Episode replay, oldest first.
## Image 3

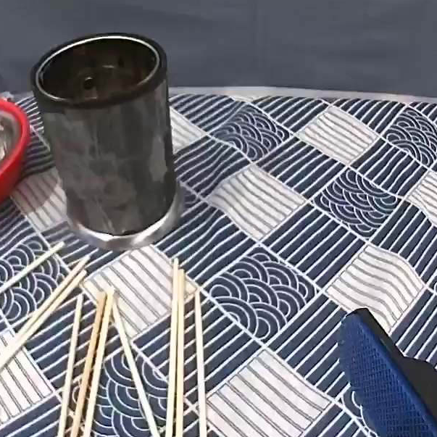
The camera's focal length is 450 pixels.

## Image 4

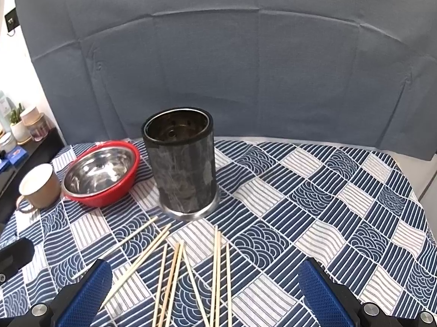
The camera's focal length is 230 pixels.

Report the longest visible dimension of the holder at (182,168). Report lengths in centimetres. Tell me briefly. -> Maybe 19.5 cm.
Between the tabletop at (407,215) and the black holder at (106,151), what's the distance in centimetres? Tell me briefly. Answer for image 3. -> I get 30.2 cm.
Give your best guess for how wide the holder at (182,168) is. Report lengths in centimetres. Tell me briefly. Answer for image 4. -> That'd be about 9.8 cm.
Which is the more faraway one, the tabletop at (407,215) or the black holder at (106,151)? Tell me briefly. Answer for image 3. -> The tabletop sits farther back.
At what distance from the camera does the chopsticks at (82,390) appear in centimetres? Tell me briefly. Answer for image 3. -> I'd say 31.6 cm.
